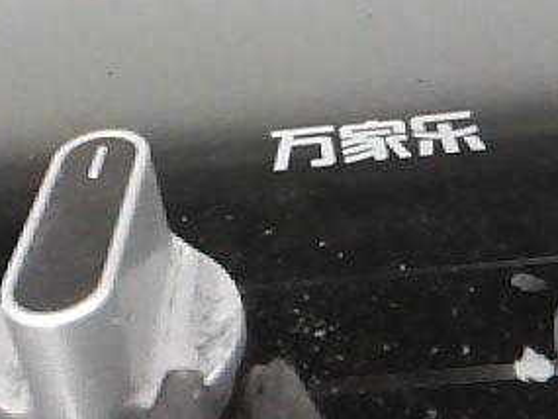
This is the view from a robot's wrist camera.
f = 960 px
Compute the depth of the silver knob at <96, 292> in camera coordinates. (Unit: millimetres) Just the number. 126
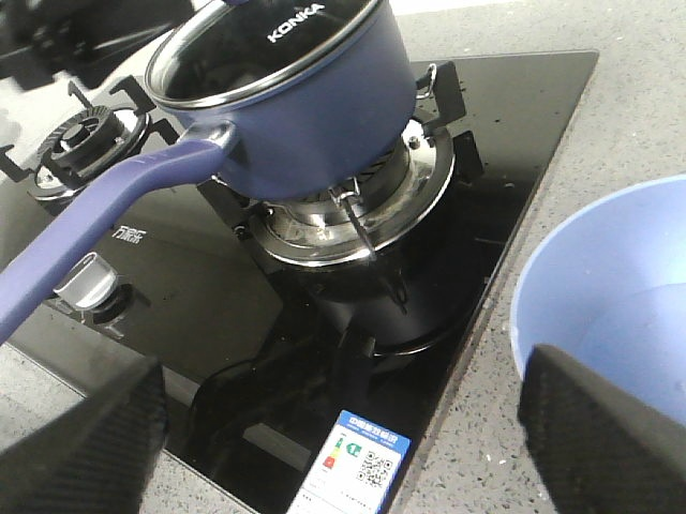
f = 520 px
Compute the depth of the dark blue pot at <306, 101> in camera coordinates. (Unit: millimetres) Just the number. 288
